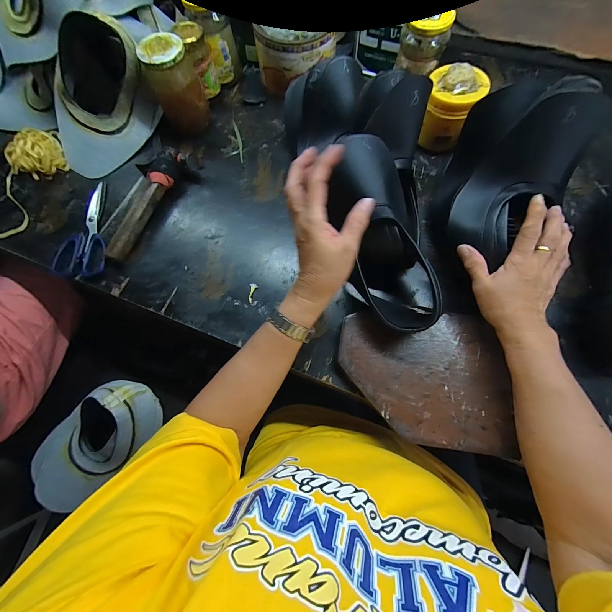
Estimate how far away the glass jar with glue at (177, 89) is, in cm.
45.6
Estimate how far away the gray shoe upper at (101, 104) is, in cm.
44.2
